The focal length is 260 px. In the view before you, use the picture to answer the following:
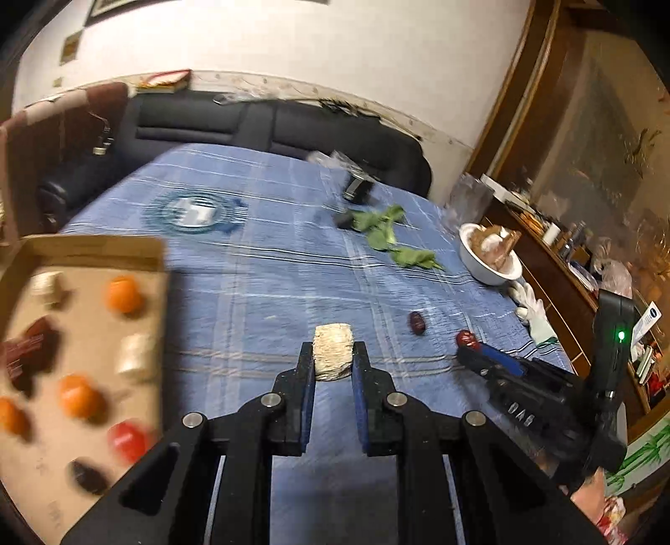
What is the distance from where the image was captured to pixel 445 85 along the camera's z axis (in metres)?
1.12

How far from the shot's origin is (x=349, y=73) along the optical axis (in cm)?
109.3

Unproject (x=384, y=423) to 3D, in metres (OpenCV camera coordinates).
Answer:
(0.016, 0.044, 0.071)

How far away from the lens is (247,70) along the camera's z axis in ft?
3.37

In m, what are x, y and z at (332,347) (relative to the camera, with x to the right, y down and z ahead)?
(0.000, 0.029, 0.112)

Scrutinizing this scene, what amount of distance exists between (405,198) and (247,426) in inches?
25.08

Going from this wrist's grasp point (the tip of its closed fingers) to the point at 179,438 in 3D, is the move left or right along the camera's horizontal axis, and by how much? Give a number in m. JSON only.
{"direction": "left", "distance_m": 0.044}

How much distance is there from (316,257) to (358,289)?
68 mm

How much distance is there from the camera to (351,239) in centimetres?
38.0

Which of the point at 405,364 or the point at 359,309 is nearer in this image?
the point at 405,364

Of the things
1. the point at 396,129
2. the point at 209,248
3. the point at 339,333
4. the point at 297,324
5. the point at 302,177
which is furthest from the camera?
the point at 396,129

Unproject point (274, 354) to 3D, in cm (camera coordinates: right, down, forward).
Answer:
(-5.0, 6.1, 20.8)

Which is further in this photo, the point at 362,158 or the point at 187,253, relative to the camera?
the point at 362,158

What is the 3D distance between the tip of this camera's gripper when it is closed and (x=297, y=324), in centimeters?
11.4

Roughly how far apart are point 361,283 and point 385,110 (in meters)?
1.38

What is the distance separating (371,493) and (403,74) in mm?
1694

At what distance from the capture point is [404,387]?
0.22 meters

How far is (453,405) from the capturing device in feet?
0.71

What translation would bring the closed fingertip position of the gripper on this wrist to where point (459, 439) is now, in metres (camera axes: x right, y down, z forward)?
(0.038, 0.012, -0.071)

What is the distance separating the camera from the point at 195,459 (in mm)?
50

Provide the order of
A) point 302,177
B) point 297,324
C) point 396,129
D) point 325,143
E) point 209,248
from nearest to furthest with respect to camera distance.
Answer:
point 297,324 < point 209,248 < point 302,177 < point 325,143 < point 396,129

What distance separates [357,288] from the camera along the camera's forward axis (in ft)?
0.99

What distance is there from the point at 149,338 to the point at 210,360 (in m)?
0.05

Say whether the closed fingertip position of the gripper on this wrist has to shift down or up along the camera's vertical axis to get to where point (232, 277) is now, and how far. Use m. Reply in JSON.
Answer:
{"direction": "up", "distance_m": 0.039}

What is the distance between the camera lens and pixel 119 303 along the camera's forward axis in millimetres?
159

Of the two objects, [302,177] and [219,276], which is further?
[302,177]

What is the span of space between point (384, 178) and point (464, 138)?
69.9cm
